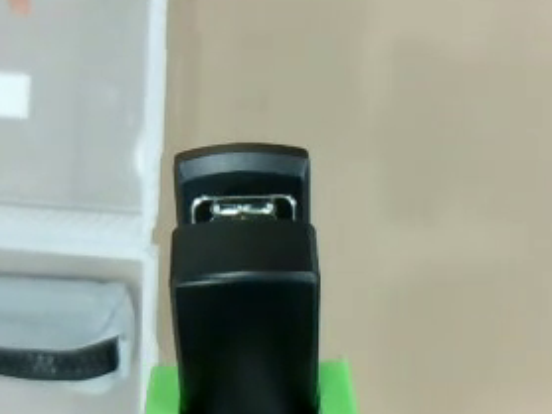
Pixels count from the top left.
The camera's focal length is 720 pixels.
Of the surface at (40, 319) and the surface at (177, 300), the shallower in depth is the surface at (177, 300).
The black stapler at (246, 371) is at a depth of 12.3 cm.
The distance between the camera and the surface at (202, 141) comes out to 55.5 cm.
